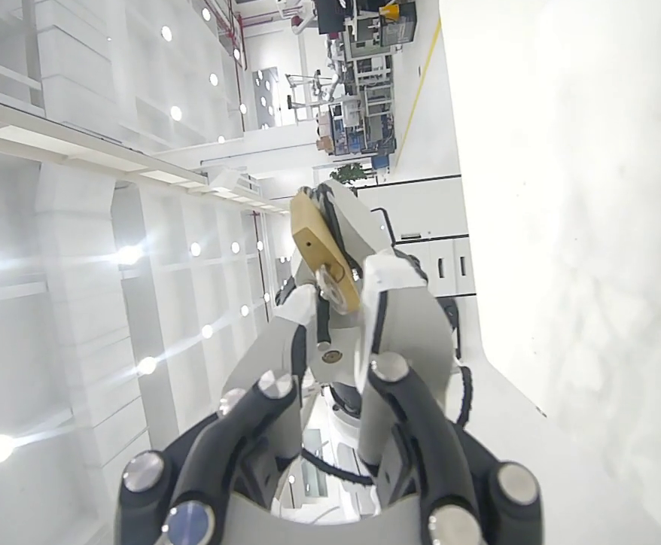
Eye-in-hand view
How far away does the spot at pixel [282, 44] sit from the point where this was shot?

approximately 5.68 metres

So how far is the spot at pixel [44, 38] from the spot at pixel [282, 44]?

approximately 3.85 metres

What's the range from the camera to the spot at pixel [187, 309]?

approximately 4.32 metres

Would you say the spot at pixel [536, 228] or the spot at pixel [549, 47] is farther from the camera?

the spot at pixel [536, 228]

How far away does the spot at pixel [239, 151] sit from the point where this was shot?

approximately 4.68 metres

